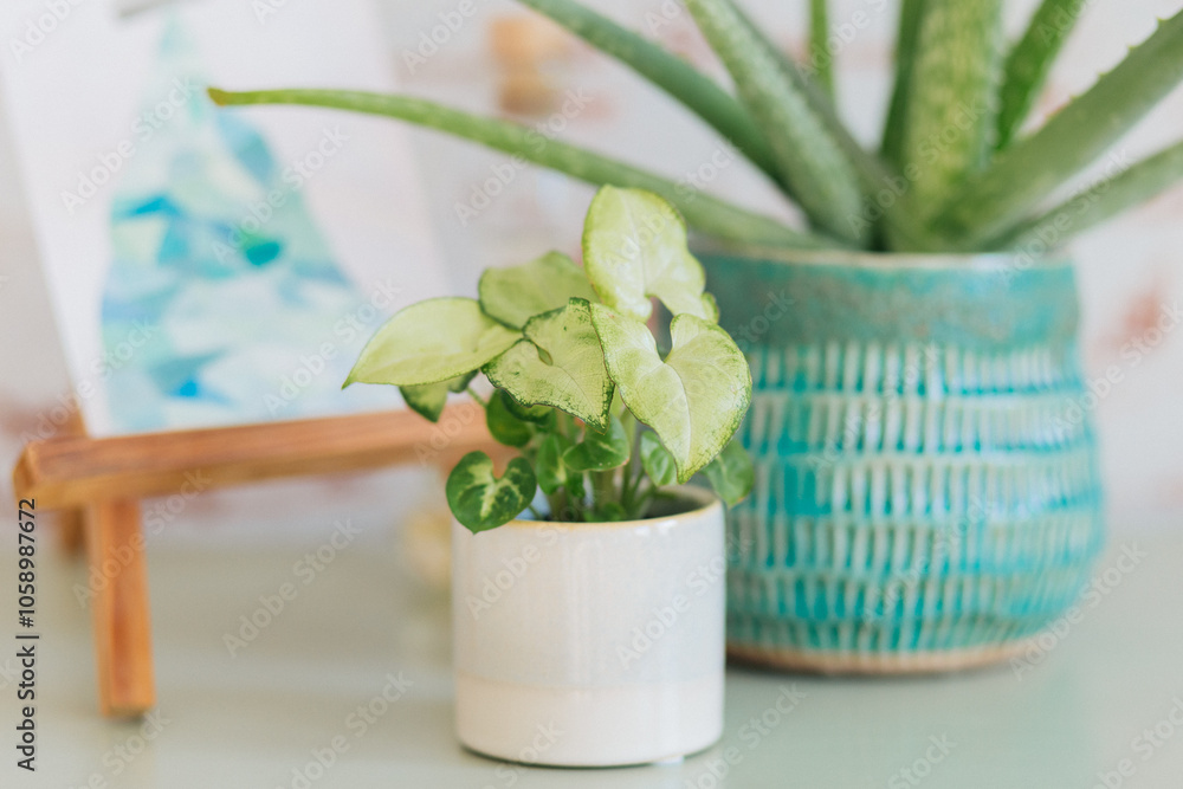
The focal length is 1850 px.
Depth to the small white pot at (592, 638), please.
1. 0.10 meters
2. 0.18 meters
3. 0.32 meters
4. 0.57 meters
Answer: 4. 0.57 meters
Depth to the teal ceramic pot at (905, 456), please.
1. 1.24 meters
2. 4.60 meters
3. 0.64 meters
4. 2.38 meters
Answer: 3. 0.64 meters
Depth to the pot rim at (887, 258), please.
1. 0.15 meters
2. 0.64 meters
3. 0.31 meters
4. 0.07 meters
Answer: 2. 0.64 meters
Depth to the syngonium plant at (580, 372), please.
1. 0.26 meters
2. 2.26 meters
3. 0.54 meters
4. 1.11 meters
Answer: 3. 0.54 meters
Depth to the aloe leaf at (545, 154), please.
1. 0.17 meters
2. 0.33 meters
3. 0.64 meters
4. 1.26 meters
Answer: 3. 0.64 meters
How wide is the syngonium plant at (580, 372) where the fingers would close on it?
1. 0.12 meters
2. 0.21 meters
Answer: 1. 0.12 meters
